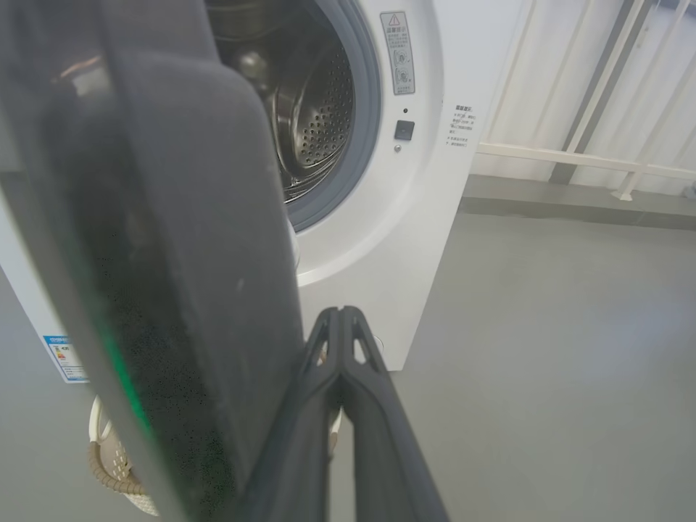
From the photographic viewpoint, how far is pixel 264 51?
1.938 feet

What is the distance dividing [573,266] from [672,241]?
2.194 ft

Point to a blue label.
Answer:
(64, 359)

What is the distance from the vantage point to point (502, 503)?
0.523m

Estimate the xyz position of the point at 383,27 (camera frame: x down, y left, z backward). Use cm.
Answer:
(-23.6, -3.6, -35.0)

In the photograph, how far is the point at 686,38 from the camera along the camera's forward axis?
41.40 inches

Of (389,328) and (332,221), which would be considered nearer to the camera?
(332,221)

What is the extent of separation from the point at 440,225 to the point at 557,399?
0.471 meters

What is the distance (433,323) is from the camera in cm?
82.5

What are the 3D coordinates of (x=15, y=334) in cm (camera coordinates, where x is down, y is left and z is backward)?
(13.8, 62.2, -64.8)

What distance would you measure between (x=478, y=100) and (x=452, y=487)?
0.541 m

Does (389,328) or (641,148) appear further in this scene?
(641,148)

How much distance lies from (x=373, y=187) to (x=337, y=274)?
13.7 centimetres

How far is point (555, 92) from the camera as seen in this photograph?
1273 mm

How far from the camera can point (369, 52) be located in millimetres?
361

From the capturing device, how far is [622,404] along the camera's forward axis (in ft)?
2.278

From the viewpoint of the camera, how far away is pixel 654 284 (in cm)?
109.9
